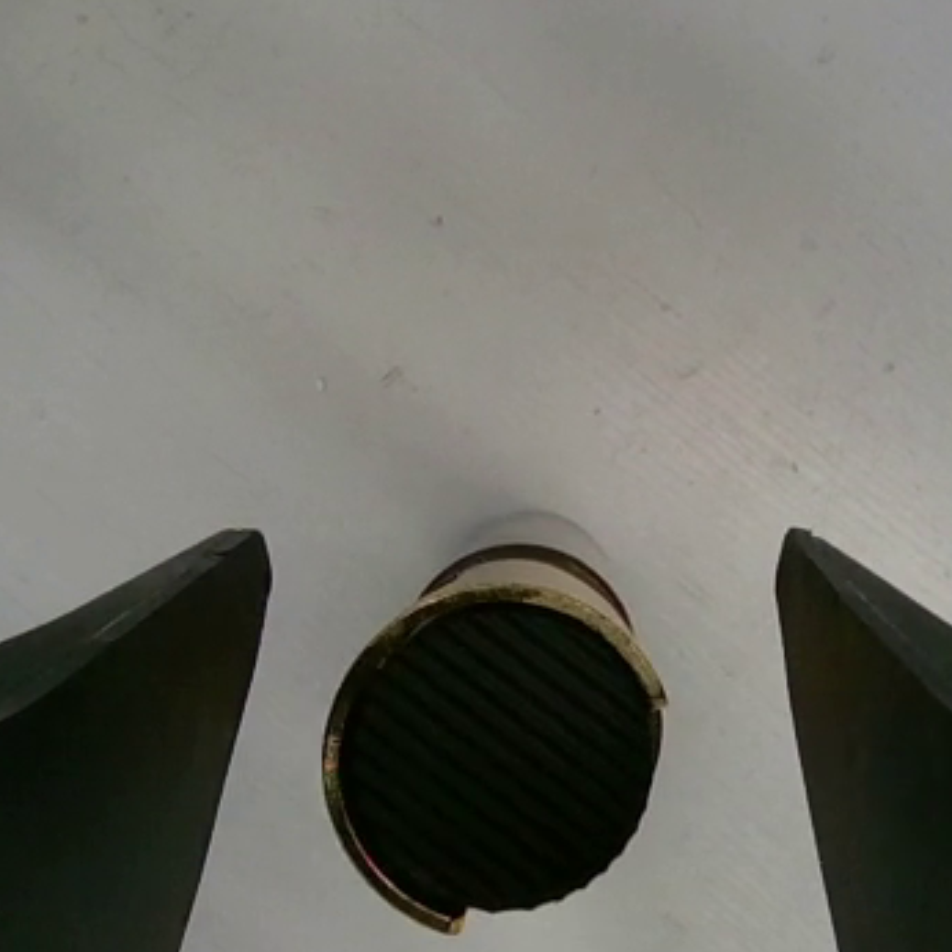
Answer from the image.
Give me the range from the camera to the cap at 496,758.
About 0.128 m
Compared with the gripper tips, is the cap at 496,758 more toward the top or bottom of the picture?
Bottom
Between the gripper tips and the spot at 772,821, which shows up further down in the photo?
The spot at 772,821
